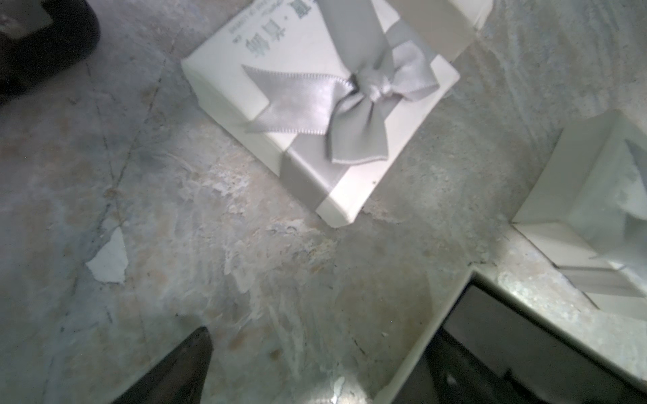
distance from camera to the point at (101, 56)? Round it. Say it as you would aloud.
ten centimetres

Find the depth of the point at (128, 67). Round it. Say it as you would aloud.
ten centimetres

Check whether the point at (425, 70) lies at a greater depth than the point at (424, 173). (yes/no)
no

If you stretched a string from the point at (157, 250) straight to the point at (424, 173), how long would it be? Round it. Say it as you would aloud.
fourteen centimetres

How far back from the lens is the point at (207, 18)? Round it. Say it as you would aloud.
eleven centimetres

